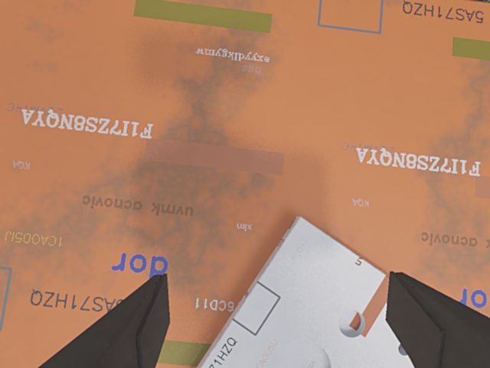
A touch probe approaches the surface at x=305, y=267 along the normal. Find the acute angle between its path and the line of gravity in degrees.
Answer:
0°.
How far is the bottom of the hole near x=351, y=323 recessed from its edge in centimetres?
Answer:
0.6 cm.
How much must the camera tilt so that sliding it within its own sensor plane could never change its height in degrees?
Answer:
6°.
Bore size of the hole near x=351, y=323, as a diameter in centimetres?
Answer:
1.3 cm.
